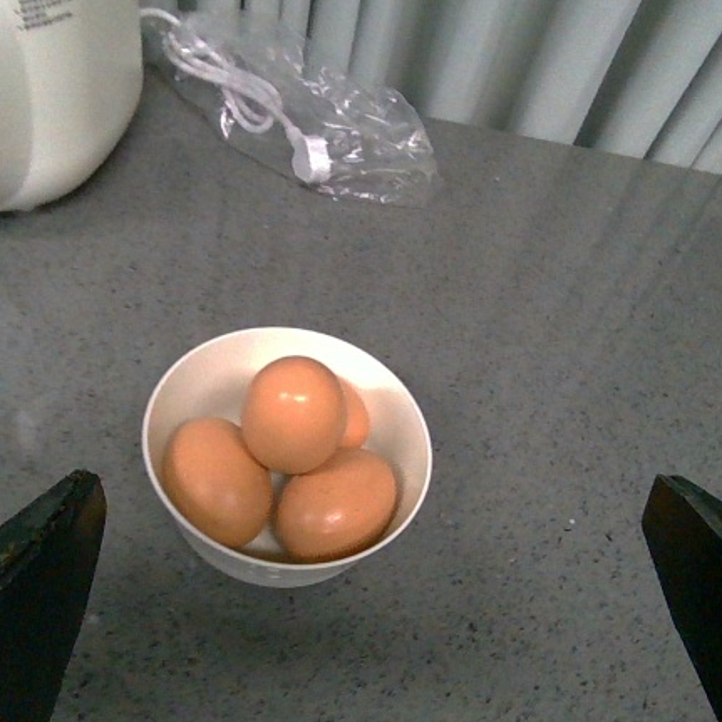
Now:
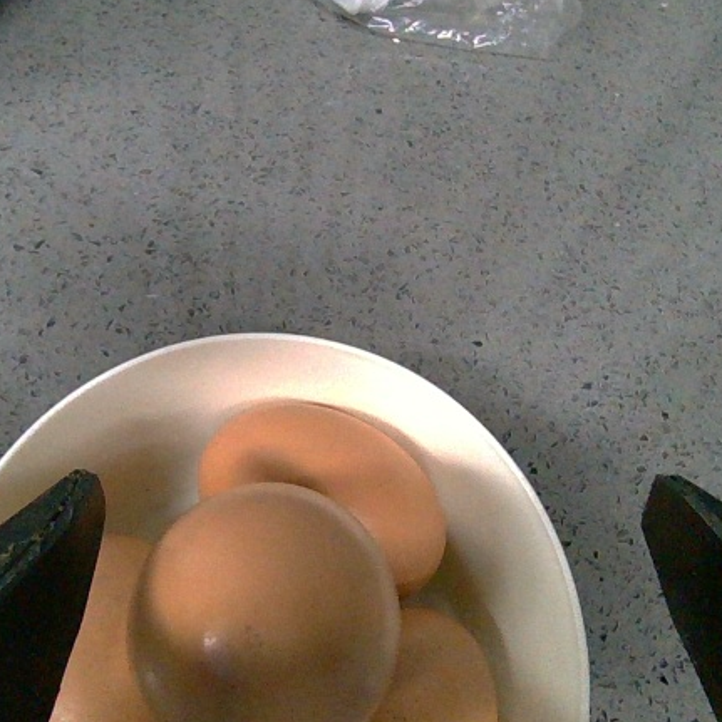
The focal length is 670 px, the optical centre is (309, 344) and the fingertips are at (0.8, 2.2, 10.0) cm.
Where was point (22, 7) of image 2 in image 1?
[111, 178]
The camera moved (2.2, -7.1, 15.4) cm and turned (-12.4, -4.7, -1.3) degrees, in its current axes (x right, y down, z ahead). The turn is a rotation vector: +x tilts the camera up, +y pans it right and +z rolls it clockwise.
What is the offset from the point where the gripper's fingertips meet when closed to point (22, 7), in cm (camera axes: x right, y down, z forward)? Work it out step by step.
Same point in image 1: (111, 178)
Lens distortion: small
With the camera's turn undone = (111, 178) rotated by (12.4, 4.7, 1.3) degrees = (162, 14)
Disparity in x = 162 − 22 = 140 px
Pixels from centre = 162 − 309 = -147 px
Depth = (focal length × move right − pixels from centre × move ahead) / disparity = (670 × 2.2 − (-147) × 15.4) / 140 = (1474 − (-2263.8)) / 140 = 3737.8 / 140 = 26.7 cm
Right of the camera ≈ -11.6 cm
Down from the camera ≈ -13.7 cm
From the fingertips = (right, down, depth) − fingertips = (-11.6, -13.7, 26.7) − (0.8, 2.2, 10.0) = (-12.4, -15.9, 16.7) cm
If I closed now, would that point be between the fingertips? no
